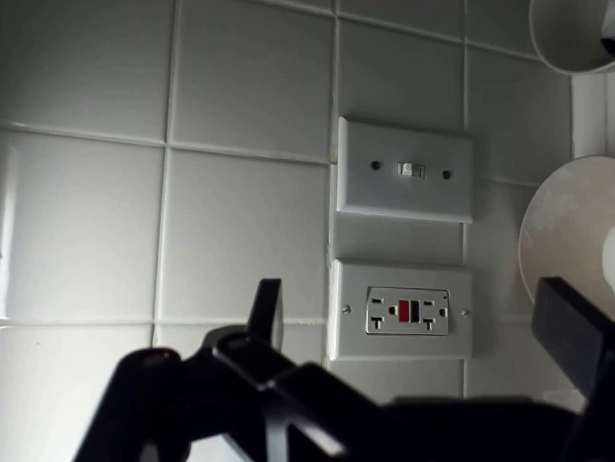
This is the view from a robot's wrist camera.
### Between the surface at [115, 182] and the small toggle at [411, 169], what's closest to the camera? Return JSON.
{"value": "surface at [115, 182]"}

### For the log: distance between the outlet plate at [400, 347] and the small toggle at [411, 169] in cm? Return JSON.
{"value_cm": 13.1}

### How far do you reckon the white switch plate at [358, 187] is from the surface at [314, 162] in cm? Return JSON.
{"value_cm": 3.6}

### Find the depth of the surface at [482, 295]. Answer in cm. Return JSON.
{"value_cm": 36.6}

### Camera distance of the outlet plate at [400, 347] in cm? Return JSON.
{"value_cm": 33.4}

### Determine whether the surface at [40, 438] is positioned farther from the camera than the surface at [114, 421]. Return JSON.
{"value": true}

